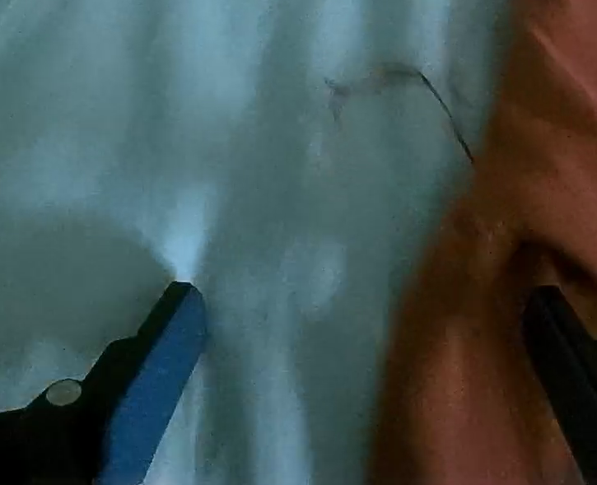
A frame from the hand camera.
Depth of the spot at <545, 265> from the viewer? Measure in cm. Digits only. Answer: 13.4
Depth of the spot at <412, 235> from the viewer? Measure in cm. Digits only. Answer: 14.7
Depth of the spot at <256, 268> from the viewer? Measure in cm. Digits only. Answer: 13.7
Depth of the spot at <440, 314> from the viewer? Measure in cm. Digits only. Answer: 12.9
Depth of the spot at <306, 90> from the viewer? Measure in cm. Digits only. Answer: 16.2
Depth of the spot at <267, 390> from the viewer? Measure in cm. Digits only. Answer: 12.4
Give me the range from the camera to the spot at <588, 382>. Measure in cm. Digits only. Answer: 8.0
